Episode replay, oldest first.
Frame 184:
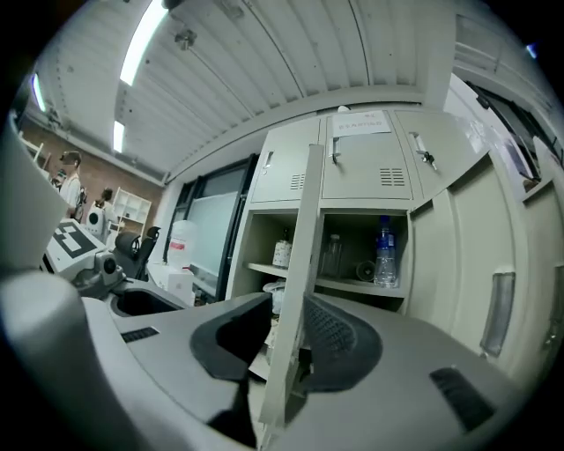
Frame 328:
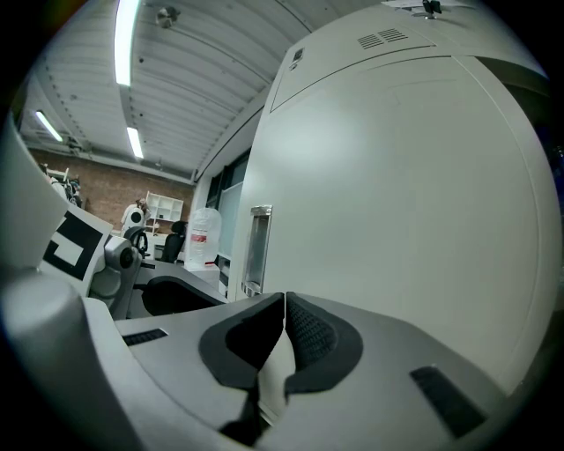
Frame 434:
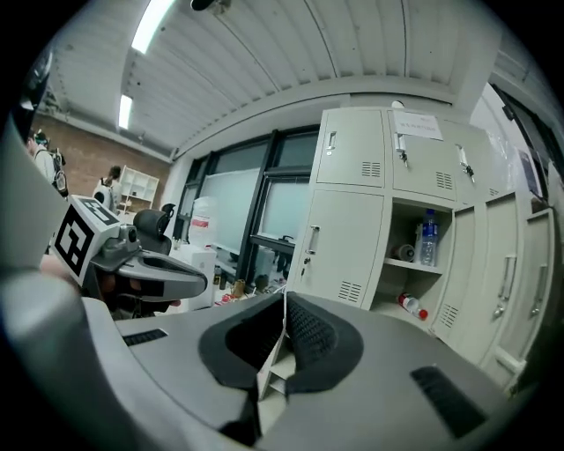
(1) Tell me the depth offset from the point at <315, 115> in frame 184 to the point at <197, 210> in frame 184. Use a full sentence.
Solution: The depth gap between the point at <315, 115> in frame 184 and the farther point at <197, 210> in frame 184 is 1.25m.
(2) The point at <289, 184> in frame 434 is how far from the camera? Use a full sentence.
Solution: The distance from the camera to the point at <289, 184> in frame 434 is 1.53m.
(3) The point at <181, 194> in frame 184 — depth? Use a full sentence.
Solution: The distance from the camera to the point at <181, 194> in frame 184 is 3.13m.
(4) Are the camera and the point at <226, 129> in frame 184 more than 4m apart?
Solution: no
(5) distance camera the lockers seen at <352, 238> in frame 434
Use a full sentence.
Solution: The lockers seen at <352, 238> in frame 434 appears at a camera distance of 0.43m.
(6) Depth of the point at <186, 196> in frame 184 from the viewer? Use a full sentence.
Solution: Measured from the camera, the point at <186, 196> in frame 184 is 3.10m away.
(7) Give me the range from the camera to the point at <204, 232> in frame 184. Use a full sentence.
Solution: The camera sees the point at <204, 232> in frame 184 at a depth of 2.08m.
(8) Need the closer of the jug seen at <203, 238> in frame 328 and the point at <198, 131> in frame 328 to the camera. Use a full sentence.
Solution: Comparing the jug seen at <203, 238> in frame 328 with the point at <198, 131> in frame 328, the nearer to the camera is the jug seen at <203, 238> in frame 328.
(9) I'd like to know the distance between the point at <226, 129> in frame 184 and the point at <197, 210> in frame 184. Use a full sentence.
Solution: The straight-line distance between the point at <226, 129> in frame 184 and the point at <197, 210> in frame 184 is 1.62m.
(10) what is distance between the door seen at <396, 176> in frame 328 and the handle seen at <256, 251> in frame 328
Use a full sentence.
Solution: Measured point to point, the door seen at <396, 176> in frame 328 and the handle seen at <256, 251> in frame 328 are 0.15m apart.
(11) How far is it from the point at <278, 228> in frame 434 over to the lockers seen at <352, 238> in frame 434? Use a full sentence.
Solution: The point at <278, 228> in frame 434 and the lockers seen at <352, 238> in frame 434 sit about 1.13m from each other.
